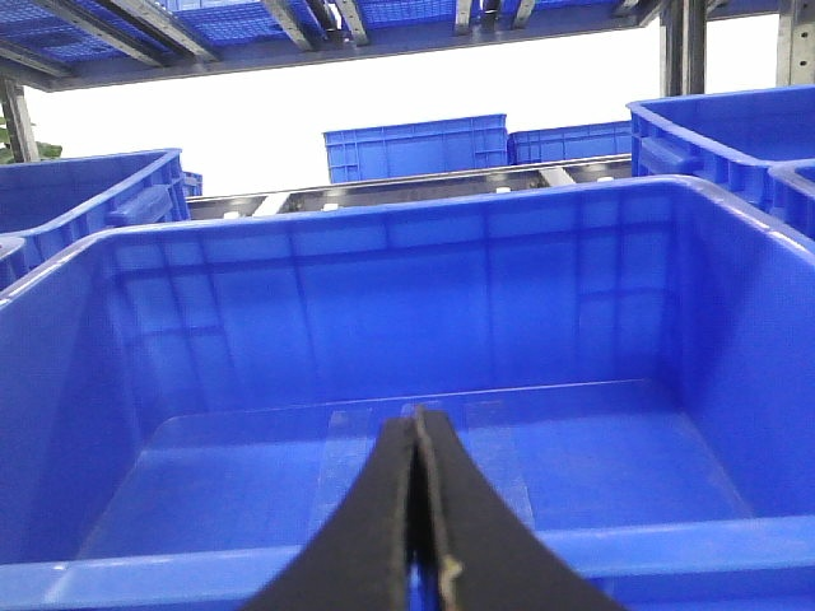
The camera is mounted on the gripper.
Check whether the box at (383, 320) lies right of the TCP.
No.
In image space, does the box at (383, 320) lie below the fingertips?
No.
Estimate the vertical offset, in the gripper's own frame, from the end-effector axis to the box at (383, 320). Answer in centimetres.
Down 11.5 centimetres.
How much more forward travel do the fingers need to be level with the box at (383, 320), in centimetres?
33.6 centimetres.
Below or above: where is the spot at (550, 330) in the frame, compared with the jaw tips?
Above.
